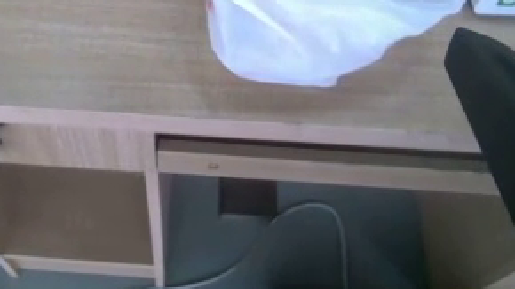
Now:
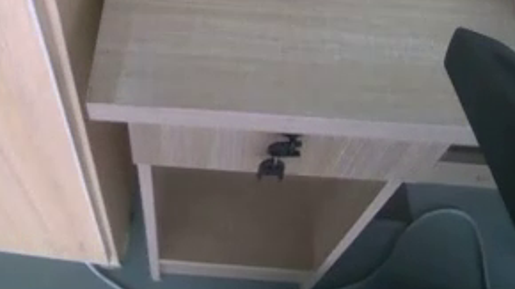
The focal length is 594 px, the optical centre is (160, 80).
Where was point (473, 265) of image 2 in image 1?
[332, 258]
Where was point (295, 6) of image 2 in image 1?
out of view
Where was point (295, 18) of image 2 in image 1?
[0, 8]
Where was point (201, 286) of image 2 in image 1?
[60, 281]
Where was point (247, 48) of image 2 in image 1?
out of view
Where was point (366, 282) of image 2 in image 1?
[224, 277]
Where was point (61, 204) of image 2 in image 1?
out of view
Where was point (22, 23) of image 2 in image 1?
out of view
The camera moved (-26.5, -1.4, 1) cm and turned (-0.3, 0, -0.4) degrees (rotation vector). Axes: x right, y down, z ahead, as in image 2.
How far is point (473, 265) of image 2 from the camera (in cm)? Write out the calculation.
Same point in image 1: (332, 258)
Lens distortion: small
With the camera's turn undone = (332, 258) rotated by (0.3, 0, 0.4) degrees = (330, 256)
Disparity in x = 330 - 473 = -143 px
Pixels from centre = 330 - 160 = 170 px
Depth = (focal length * move right - pixels from centre * move ahead) / disparity = (594 * (-26.5) - 170 * 1) / (-143) = (-15741 - 170) / (-143) = -15911 / (-143) = 111.3 cm
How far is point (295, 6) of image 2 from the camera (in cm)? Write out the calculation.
Same point in image 1: out of view, so can't triangulate
Depth: about 53.3 cm
